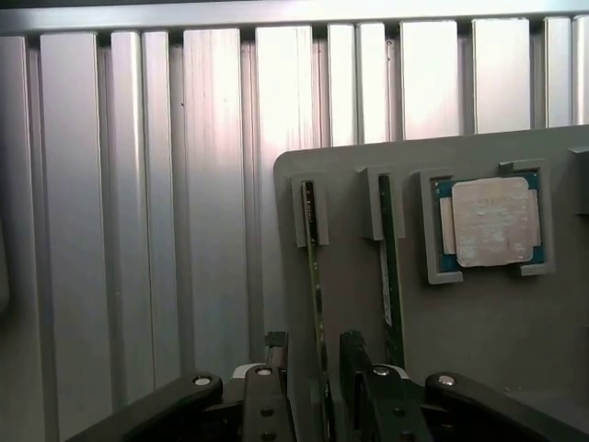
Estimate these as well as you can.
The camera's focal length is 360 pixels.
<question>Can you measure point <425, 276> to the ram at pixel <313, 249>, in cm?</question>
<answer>Roughly 6 cm.</answer>
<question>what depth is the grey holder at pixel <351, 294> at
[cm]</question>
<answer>It's about 19 cm away.</answer>
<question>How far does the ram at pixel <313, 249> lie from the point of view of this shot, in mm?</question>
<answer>I'd estimate 178 mm.</answer>
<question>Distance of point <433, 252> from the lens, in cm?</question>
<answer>Close to 18 cm.</answer>
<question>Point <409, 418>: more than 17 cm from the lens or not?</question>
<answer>No.</answer>
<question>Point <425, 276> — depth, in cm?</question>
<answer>Roughly 19 cm.</answer>
